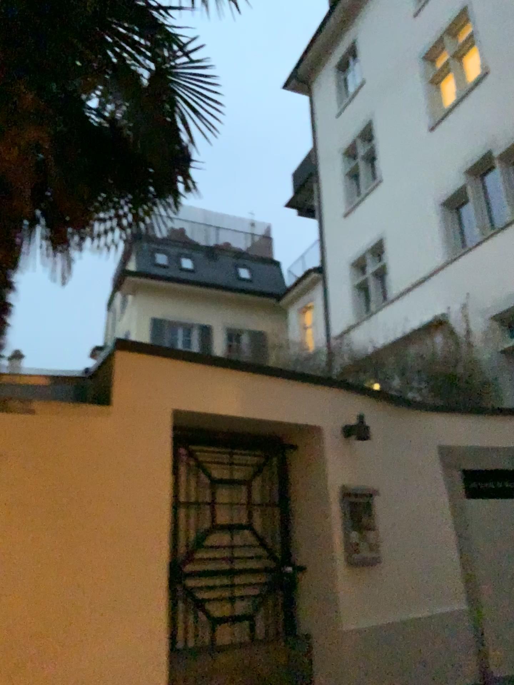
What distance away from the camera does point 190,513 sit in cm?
423

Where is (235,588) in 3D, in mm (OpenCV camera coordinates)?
(-150, 1872, 4242)

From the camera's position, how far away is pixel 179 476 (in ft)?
13.9

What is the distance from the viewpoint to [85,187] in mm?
3227

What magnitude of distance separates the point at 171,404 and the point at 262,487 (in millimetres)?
1247

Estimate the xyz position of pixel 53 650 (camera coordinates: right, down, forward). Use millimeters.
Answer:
(-1070, 1667, 3039)

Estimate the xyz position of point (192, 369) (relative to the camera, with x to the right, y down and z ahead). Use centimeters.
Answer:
(-45, 24, 410)

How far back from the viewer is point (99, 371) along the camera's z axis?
3752mm

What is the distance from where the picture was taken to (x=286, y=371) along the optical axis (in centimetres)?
468

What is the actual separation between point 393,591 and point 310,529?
0.78 metres

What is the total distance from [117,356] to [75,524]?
1101mm

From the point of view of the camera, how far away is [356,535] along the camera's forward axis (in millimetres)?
4457

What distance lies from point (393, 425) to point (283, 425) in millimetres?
1021

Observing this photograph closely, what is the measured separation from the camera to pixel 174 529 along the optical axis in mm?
4102

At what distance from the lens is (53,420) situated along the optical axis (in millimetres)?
3438

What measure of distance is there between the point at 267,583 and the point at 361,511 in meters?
0.91

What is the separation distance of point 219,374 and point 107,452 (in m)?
1.03

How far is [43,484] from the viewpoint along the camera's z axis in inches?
130
